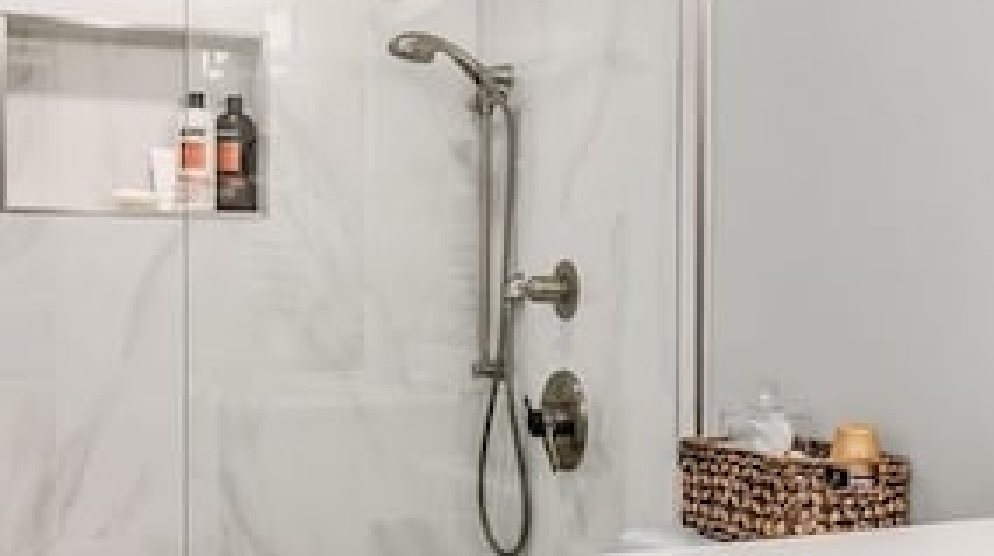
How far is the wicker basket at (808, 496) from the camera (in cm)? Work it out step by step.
Endpoints: (678, 488), (911, 488)
Actual span ~ 34.1 cm
Span in the image = 911 - 678 = 233 px
Focal length ~ 1360 px
Depth = focal length * actual span / span in the image = 1360 * 34.1 / 233 = 199.0 cm
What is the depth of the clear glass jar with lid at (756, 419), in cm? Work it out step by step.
Endpoints: (724, 433), (797, 432)
Actual span ~ 11.5 cm
Span in the image = sqrt((797 - 724)**2 + (433 - 432)**2) = 73 px
Depth = focal length * actual span / span in the image = 1360 * 11.5 / 73 = 214.2 cm
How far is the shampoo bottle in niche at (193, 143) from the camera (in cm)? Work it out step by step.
Endpoints: (195, 90), (195, 210)
Actual span ~ 21.0 cm
Span in the image = 210 - 90 = 120 px
Depth = focal length * actual span / span in the image = 1360 * 21.0 / 120 = 238.0 cm
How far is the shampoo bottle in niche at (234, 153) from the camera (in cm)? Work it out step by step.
Endpoints: (236, 94), (236, 212)
Actual span ~ 19.6 cm
Span in the image = 212 - 94 = 118 px
Depth = focal length * actual span / span in the image = 1360 * 19.6 / 118 = 225.9 cm
